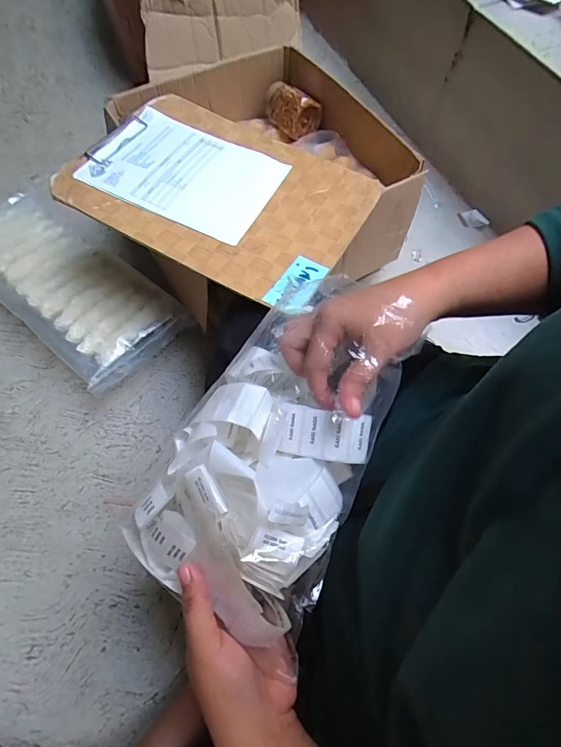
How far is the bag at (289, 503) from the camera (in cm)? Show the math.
Endpoints: (349, 281), (170, 593)
Physical size ≈ 28.6 cm
Apparent size = √((349 − 170)² + (593 − 281)²) = 360 px
Focal length ≈ 420 px
Distance = focal length × physical size ÷ apparent size = 420 × 28.6 ÷ 360 = 33.4 cm
